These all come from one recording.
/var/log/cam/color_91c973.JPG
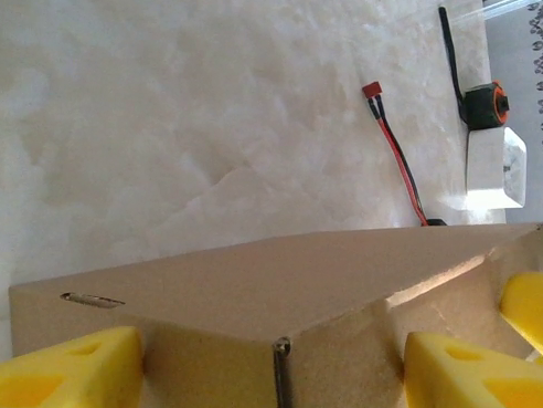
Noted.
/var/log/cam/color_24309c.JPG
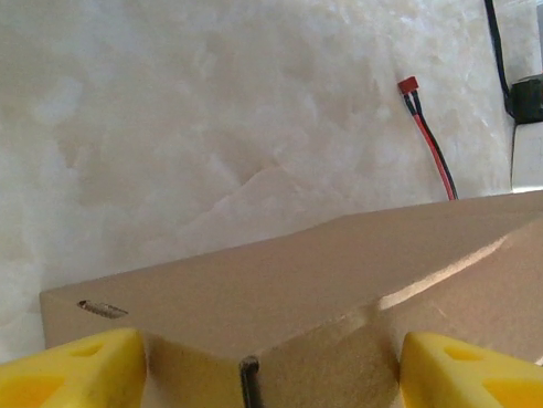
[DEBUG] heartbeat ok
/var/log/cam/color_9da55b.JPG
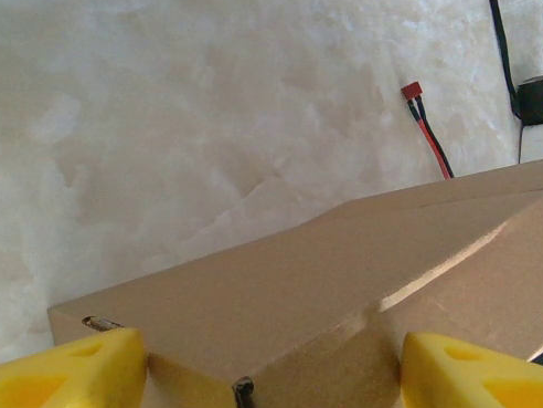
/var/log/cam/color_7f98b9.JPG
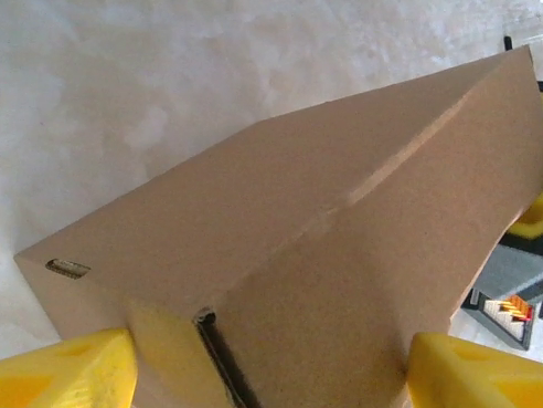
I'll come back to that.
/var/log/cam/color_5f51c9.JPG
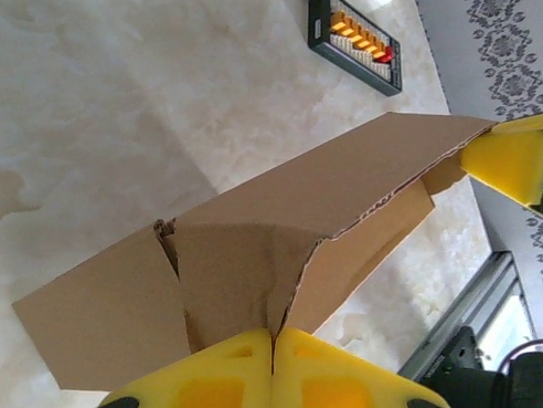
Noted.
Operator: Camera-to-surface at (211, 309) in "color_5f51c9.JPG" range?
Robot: 120mm.
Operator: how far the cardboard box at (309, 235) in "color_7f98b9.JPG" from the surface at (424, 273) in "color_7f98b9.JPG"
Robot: 38mm.
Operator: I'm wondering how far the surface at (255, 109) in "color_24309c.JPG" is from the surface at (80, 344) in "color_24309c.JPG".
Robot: 200mm.
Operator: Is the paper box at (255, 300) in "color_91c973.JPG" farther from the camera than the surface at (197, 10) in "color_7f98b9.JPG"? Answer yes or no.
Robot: No.
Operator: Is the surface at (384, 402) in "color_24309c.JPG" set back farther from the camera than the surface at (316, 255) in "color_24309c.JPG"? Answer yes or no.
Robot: No.
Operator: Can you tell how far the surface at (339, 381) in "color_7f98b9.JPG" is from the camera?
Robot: 86mm.
